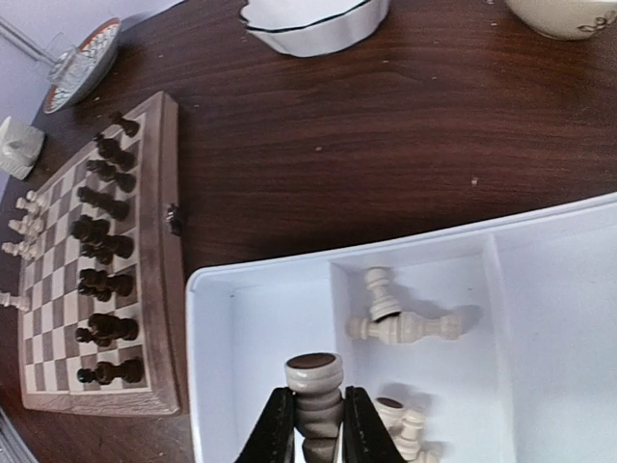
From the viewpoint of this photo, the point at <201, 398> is 15.8 cm away.
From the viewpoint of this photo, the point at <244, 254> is 21.9 cm away.
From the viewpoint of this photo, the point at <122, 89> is 37.1 cm away.
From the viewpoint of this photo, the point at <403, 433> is 14.1 cm away.
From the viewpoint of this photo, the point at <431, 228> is 18.1 cm away.
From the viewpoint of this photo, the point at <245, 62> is 28.6 cm away.
